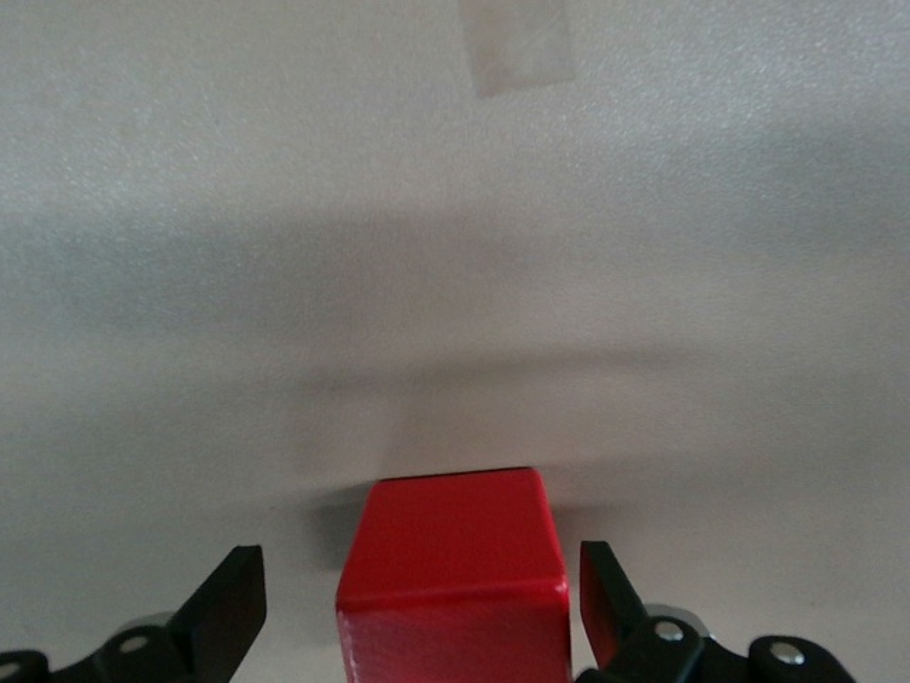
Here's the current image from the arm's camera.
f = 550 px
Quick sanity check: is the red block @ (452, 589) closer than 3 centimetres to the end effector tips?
No.
